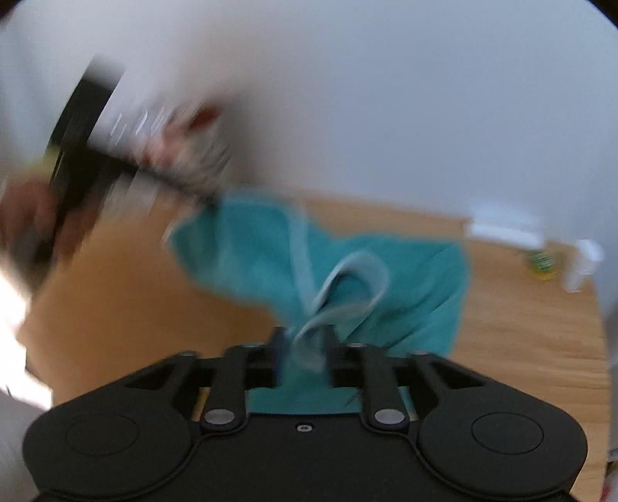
Next: point (532, 368) or point (468, 158), which is closer to the camera?
Answer: Point (532, 368), I think.
Depth reading at point (123, 79)? Roughly is fine.
Answer: Maybe 39 cm.
Could you estimate how far point (539, 158) is from the camera? Roughly is fine.
Answer: It's 26 cm away.
How distant is point (251, 427) from point (468, 158)? Roughly is fine.
Answer: Straight line: 39 cm.
How far away does point (145, 228) sit from the point where this was shot? Roughly is fine.
Answer: Roughly 45 cm.
Check: point (251, 427) nearer than 10 cm to camera?
Answer: Yes.
I want to know how far point (532, 368) is from point (74, 172). Roughly is fine.
Answer: They're about 44 cm apart.
What's the camera depth reading for point (74, 172)? Roughly is fine.
Answer: About 14 cm from the camera.
